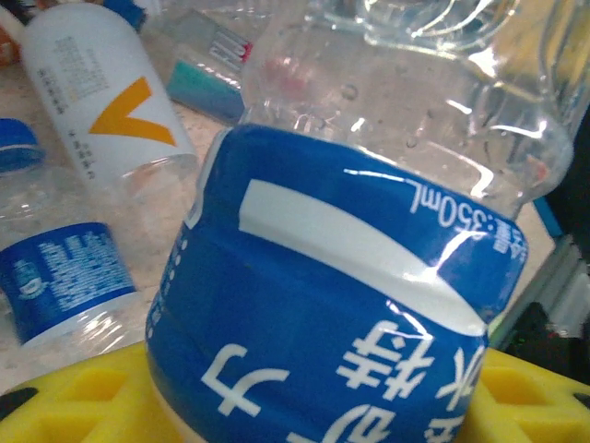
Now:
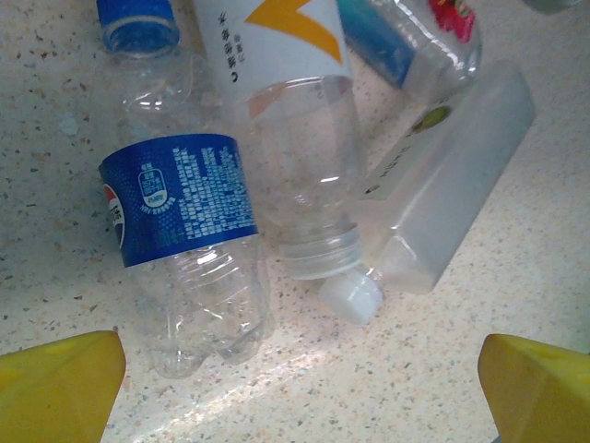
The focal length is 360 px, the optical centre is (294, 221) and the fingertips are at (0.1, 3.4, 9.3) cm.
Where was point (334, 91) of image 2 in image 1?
[175, 168]
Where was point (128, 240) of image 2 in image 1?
[18, 324]
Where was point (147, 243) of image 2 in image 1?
[32, 322]
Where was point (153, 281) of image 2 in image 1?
[44, 351]
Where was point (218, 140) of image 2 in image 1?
[81, 228]
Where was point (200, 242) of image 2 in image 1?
[74, 311]
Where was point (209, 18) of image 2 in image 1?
[64, 135]
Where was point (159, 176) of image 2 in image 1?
[32, 268]
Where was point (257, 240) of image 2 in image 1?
[133, 297]
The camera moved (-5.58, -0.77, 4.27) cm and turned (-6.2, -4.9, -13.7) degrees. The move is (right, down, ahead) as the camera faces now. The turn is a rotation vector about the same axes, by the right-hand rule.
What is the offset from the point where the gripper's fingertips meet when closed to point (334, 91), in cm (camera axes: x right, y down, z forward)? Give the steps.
In image 1: (175, 168)
Lens distortion: small
Corrected for the turn = (175, 168) rotated by (6.2, 4.9, 13.7) degrees = (226, 106)
Parallax in x = 226 - 334 = -108 px
Pixels from centre = 226 - 294 = -68 px
Depth = (focal length × move right - pixels from centre × move ahead) / parallax = (360 × (-5.58) - (-68) × 4.27) / (-108) = (-2008.8 - (-290.36)) / (-108) = -1718.44 / (-108) = 15.9 cm
Right of the camera = (x - centre x) × depth / focal length = (334 - 294) × 15.9 / 360 = 1.8 cm
Down from the camera = (y - centre y) × depth / focal length = (91 - 221) × 15.9 / 360 = -5.7 cm
Offset = (right, down, depth) - fingertips = (1.8, -5.7, 15.9) - (0.1, 3.4, 9.3) = (1.7, -9.1, 6.6) cm
If I closed now, would that point be between the fingertips? no
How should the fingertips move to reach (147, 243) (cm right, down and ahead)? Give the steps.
In image 1: (32, 322)
Lens distortion: small
Corrected for the turn = (32, 322) rotated by (6.2, 4.9, 13.7) degrees = (69, 221)
Parallax in x = 69 - 147 = -78 px
Pixels from centre = 69 - 294 = -225 px
Depth = (focal length × move right - pixels from centre × move ahead) / parallax = (360 × (-5.58) - (-225) × 4.27) / (-78) = (-2008.8 - (-960.75)) / (-78) = -1048.05 / (-78) = 13.4 cm
Right of the camera = (x - centre x) × depth / focal length = (147 - 294) × 13.4 / 360 = -5.5 cm
Down from the camera = (y - centre y) × depth / focal length = (243 - 221) × 13.4 / 360 = 0.8 cm
Offset = (right, down, depth) - fingertips = (-5.5, 0.8, 13.4) - (0.1, 3.4, 9.3) = (-5.6, -2.6, 4.1) cm
If I closed now, would that point be between the fingertips? no
